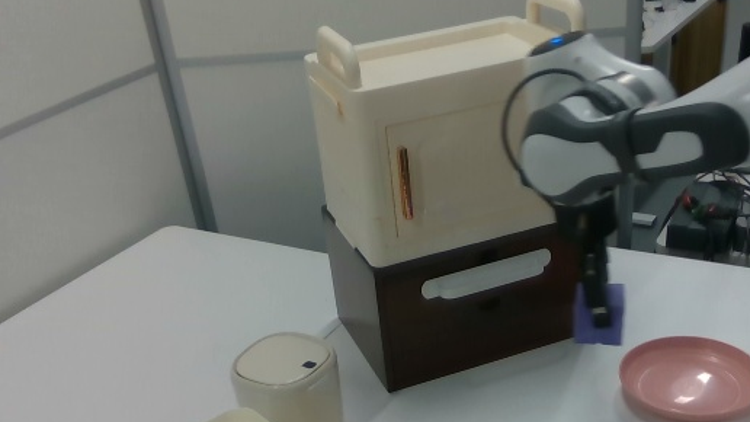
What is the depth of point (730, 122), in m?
0.731
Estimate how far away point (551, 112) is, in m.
0.875
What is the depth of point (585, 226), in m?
1.048
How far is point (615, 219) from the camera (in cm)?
105.9
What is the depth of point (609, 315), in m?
1.119
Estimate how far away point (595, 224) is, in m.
1.046
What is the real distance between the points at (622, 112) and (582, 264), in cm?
25.1
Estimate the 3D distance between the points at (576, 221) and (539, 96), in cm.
15.8
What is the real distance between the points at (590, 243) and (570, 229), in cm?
3.0
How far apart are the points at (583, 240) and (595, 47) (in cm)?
22.6
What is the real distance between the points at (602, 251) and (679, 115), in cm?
33.8
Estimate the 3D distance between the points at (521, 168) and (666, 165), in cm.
31.8
